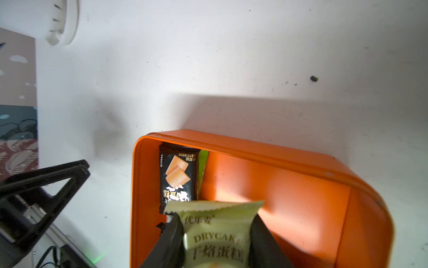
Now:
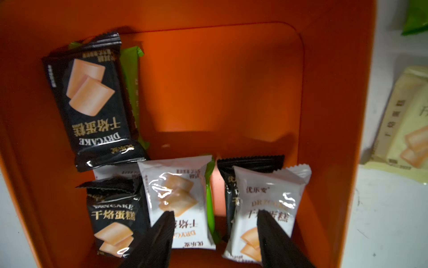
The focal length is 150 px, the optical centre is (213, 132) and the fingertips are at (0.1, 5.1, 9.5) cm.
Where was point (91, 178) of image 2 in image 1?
[164, 217]
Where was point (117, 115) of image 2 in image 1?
[188, 192]
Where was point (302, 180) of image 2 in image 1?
out of view
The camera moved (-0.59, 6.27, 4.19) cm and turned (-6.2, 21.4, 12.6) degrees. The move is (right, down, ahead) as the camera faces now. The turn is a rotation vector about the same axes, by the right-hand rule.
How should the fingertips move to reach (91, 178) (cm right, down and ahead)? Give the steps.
In image 1: (164, 217)
Lens distortion: small, but non-square pixels can throw off triangulation
Depth ≈ 12.2 cm
Right of the camera ≈ -10.0 cm
Down from the camera ≈ 3.5 cm
Offset = (right, down, depth) - fingertips = (-10.0, 3.5, 12.2) - (0.1, 5.1, 9.5) = (-10.1, -1.6, 2.7) cm
Would closing now pinch that exact spot? no
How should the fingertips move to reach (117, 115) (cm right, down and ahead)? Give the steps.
In image 1: (188, 192)
Lens distortion: small, but non-square pixels can throw off triangulation
Depth ≈ 9.9 cm
Right of the camera = (x - centre x) · depth / focal length = (117 - 213) · 9.9 / 150 = -6.3 cm
Down from the camera = (y - centre y) · depth / focal length = (115 - 132) · 9.9 / 150 = -1.1 cm
Offset = (right, down, depth) - fingertips = (-6.3, -1.1, 9.9) - (0.1, 5.1, 9.5) = (-6.4, -6.2, 0.4) cm
Would closing now pinch that exact spot? no
